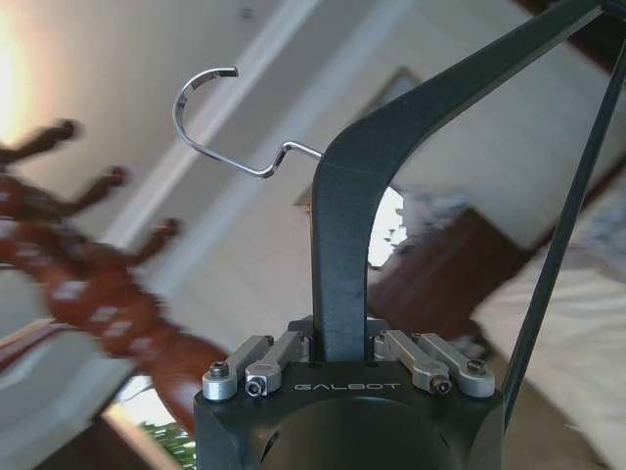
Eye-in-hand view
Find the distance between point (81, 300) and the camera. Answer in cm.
From where the picture was taken, point (81, 300) is about 34 centimetres away.
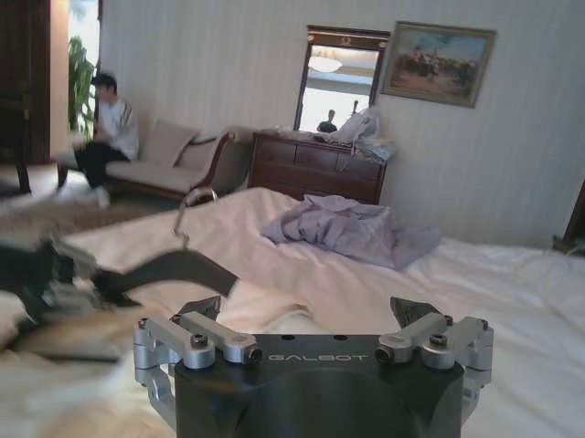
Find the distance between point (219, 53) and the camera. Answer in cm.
From where the picture was taken, point (219, 53) is about 354 centimetres away.
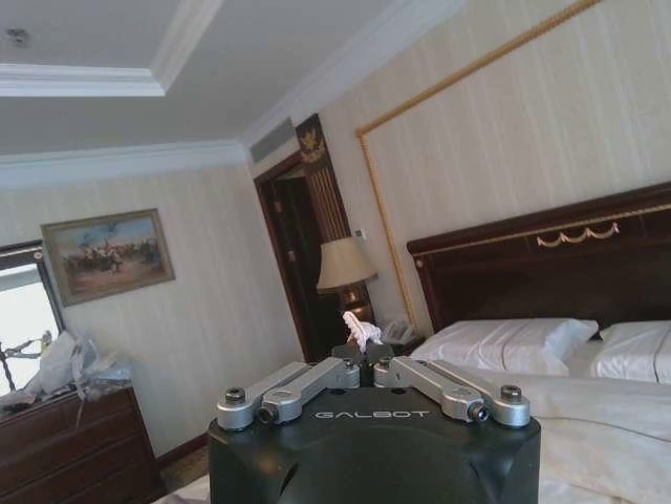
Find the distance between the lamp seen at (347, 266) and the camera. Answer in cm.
From where the picture was taken, the lamp seen at (347, 266) is about 272 centimetres away.
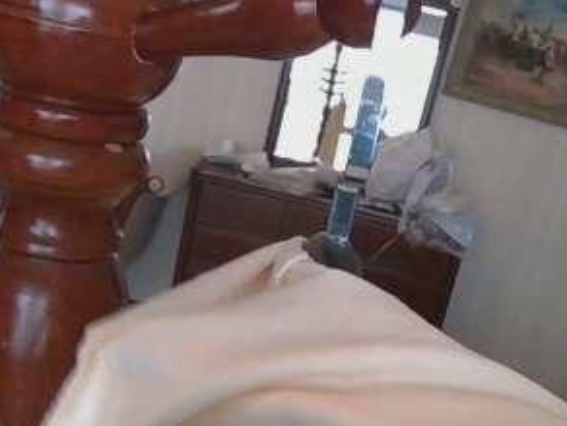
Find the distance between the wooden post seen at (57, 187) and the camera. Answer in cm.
From where the picture was taken, the wooden post seen at (57, 187) is about 32 centimetres away.
